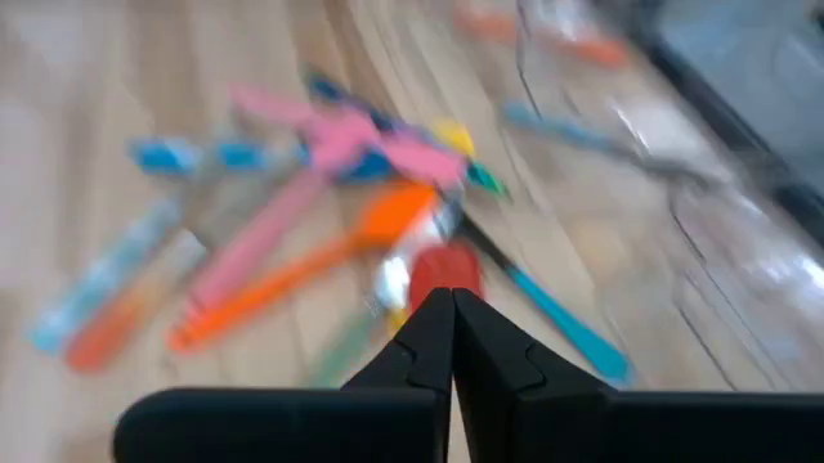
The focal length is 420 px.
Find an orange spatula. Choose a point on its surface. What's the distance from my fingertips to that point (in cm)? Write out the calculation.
Where the fingertips would meet: at (453, 304), depth ≈ 10.9 cm
Orange spatula: at (404, 203), depth ≈ 31.7 cm
Ahead = object depth − fingertip depth = 31.7 − 10.9 = 20.8 cm
Right of the fingertips ≈ -1.6 cm
Down from the fingertips ≈ -4.1 cm
Total distance = √(ahead² + right² + down²) = √(20.8² + (-1.6)² + (-4.1)²) = 21.3 cm
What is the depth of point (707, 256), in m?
0.348
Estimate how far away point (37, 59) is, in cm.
38.2
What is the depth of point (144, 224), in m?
0.301
